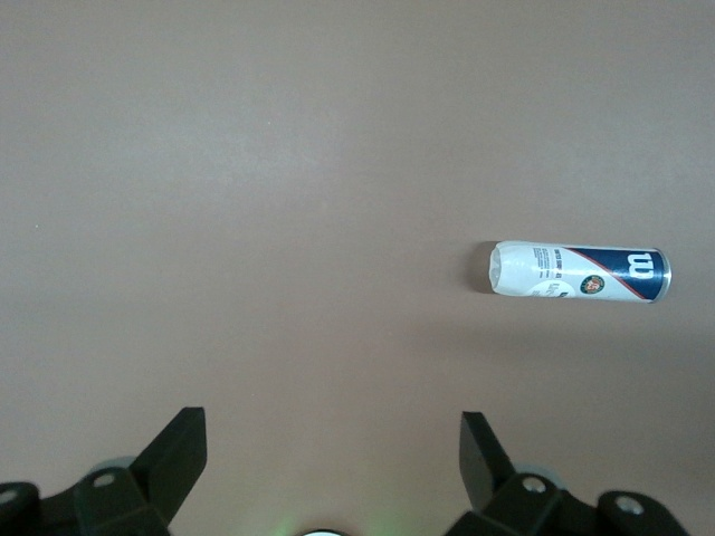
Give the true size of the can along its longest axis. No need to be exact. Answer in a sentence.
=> That's around 22 cm.
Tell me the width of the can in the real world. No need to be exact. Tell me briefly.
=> About 7 cm across.
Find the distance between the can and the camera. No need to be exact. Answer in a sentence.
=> The can sits about 55 cm away.
